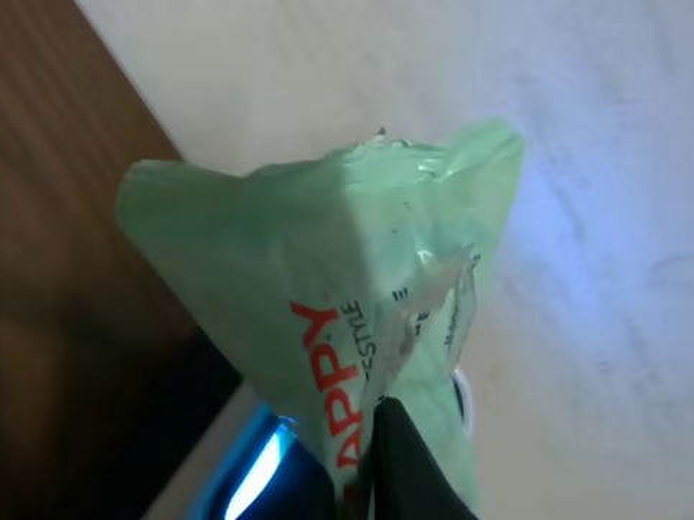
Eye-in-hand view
Point column 600, row 250 or point column 252, row 295: which one is farther away from the camera? point column 600, row 250
Find the distance between point column 149, row 65 and the camera. around 0.185 meters
Is point column 654, row 188 more distant from the camera than 0.2 meters? Write 1 for yes and 0 for no. 0
Looking at this photo, what's the depth of point column 502, row 262? around 0.173 meters
Q: distance between point column 502, row 262 and point column 149, row 65? around 0.156 meters
